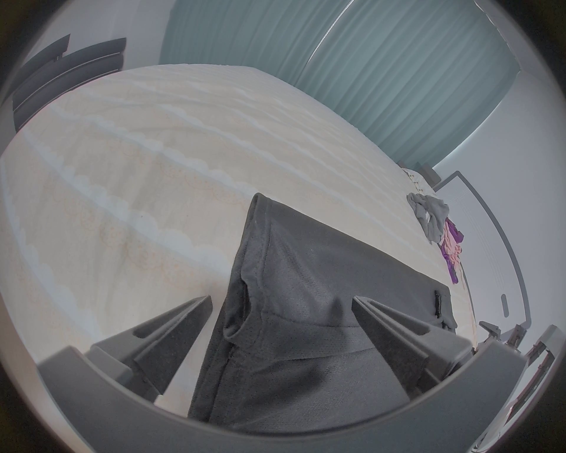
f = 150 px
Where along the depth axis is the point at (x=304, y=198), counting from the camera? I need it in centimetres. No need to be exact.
The z-distance from the camera to the point at (x=304, y=198) is 18 centimetres.
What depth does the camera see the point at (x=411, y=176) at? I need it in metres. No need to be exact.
The distance between the lens and the point at (x=411, y=176) is 1.05 metres.
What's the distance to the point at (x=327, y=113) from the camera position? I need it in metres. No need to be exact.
The point at (x=327, y=113) is at a depth of 0.67 metres.
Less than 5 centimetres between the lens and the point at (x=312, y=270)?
No.
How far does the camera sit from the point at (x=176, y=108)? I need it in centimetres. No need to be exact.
The estimated depth of the point at (x=176, y=108) from the camera is 16 centimetres.
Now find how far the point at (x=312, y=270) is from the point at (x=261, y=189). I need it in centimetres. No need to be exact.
Going straight from the point at (x=261, y=189) to the point at (x=312, y=270) covers 10 centimetres.
